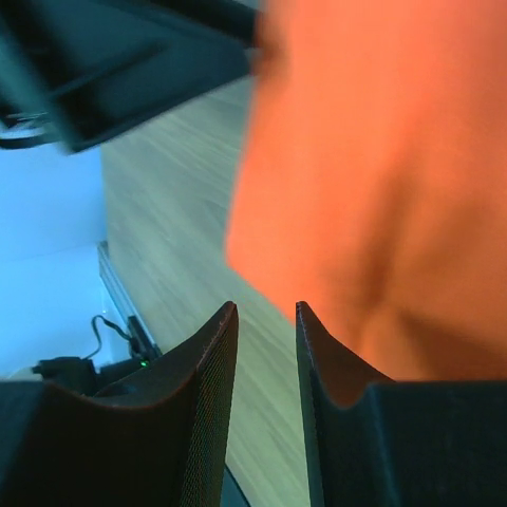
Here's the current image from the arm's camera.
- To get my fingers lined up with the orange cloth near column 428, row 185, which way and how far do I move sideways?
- right 2.1in
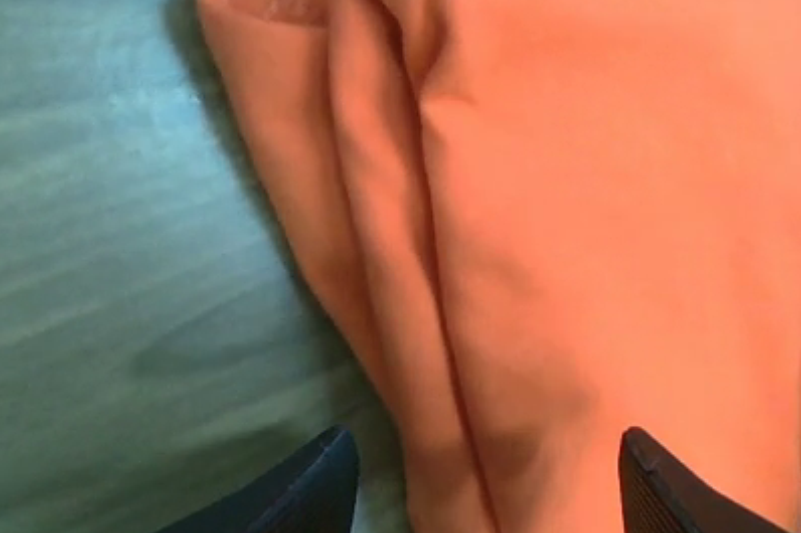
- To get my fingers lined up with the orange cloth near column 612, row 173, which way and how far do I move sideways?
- right 1.0in
